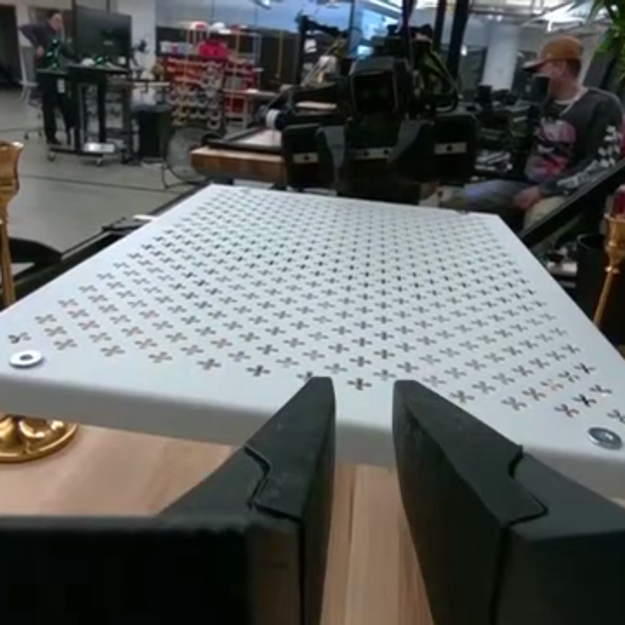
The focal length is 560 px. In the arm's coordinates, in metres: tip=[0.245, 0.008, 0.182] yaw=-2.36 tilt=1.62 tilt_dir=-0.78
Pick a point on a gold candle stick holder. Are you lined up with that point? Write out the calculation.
Gold candle stick holder: at (23, 440)
Spot straight below the gripper: (355, 527)
Gap right in the image ≈ -0.193 m
Gap up in the image ≈ 0.230 m
Image right, in the arm's axes = (cos(yaw), sin(yaw)) = (cos(-2.36), sin(-2.36)) = (-0.710, -0.704)
Image up, in the arm's axes = (-sin(yaw), cos(yaw)) = (0.704, -0.710)
Move = gap right × image right + gap up × image up = -0.193 × (-0.710, -0.704) + 0.230 × (0.704, -0.710) = (0.299, -0.027) m
Goal = tip + move = (0.245, 0.008) + (0.299, -0.027) = (0.544, -0.019) m
Distance to move = √(0.299² + (-0.027)²) = 0.300 m
Lined up (within 0.02 m)? 0.300 ≥ 0.02, so no
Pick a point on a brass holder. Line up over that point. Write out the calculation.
Brass holder: at (624, 226)
Spot straight below the gripper: (355, 527)
Gap right in the image ≈ 0.232 m
Gap up in the image ≈ 0.350 m
Image right, in the arm's axes = (cos(yaw), sin(yaw)) = (cos(-2.36), sin(-2.36)) = (-0.710, -0.704)
Image up, in the arm's axes = (-sin(yaw), cos(yaw)) = (0.704, -0.710)
Move = gap right × image right + gap up × image up = 0.232 × (-0.710, -0.704) + 0.350 × (0.704, -0.710) = (0.082, -0.412) m
Goal = tip + move = (0.245, 0.008) + (0.082, -0.412) = (0.327, -0.404) m
Distance to move = √(0.082² + (-0.412)²) = 0.420 m
Already lined up (within 0.02 m)? 0.420 ≥ 0.02, so no
